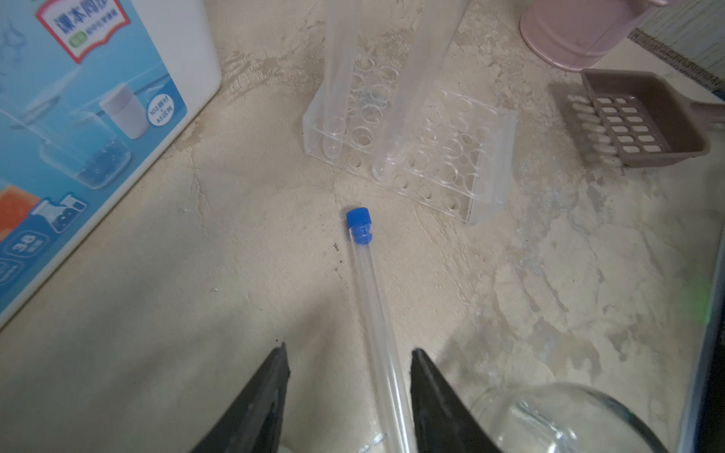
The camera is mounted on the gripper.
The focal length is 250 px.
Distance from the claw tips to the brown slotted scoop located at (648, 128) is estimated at 355 mm.
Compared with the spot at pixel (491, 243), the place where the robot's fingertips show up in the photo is lower.
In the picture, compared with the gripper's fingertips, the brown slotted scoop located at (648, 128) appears higher.
